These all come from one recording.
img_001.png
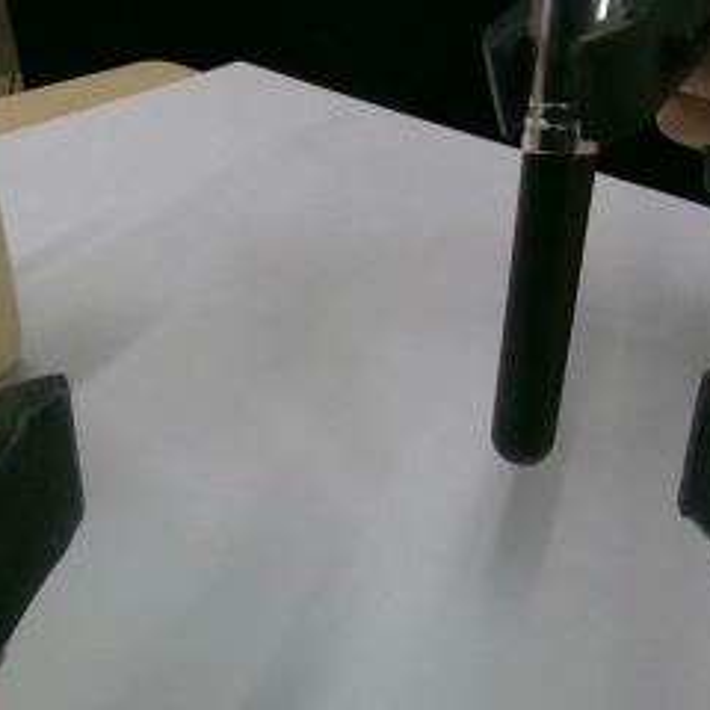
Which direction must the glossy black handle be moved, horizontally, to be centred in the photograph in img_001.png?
Left
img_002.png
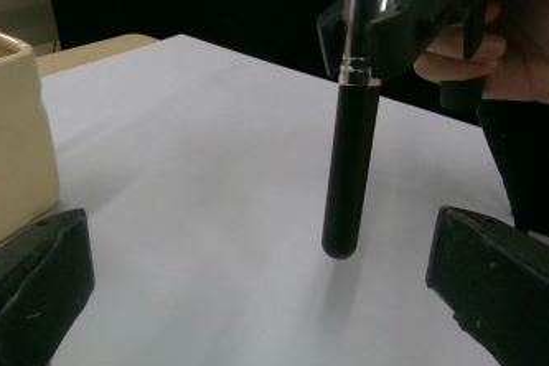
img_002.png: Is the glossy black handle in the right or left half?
Right
